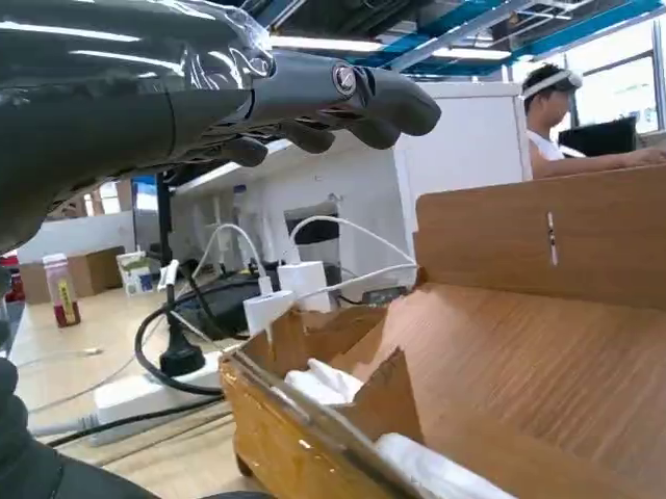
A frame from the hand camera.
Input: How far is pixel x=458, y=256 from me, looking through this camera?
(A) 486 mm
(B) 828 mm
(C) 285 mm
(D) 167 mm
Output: C
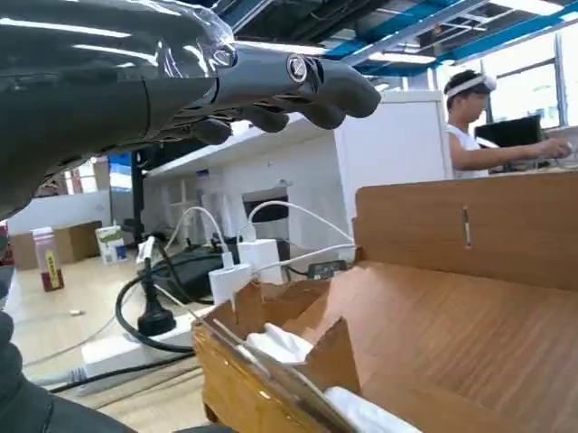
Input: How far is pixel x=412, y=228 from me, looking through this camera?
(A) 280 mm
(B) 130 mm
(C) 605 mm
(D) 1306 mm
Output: A
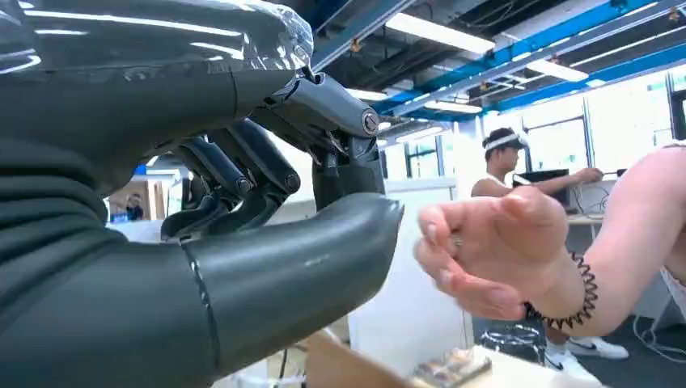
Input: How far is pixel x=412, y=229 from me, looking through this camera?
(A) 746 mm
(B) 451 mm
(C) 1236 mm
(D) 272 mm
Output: B
